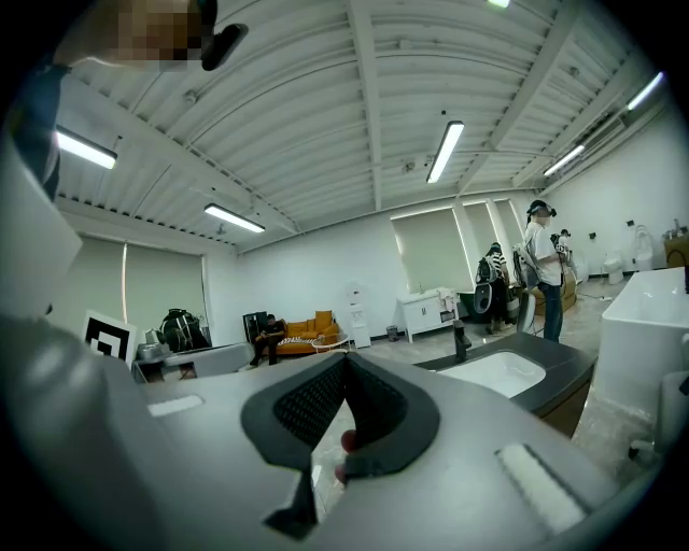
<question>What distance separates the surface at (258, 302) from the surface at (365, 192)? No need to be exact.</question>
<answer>Approximately 349 cm.</answer>
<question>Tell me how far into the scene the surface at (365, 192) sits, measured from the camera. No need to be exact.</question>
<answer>Approximately 278 cm.</answer>
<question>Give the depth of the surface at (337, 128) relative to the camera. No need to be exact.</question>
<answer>Approximately 138 cm.</answer>
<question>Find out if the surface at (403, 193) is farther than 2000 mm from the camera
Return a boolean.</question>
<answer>True</answer>
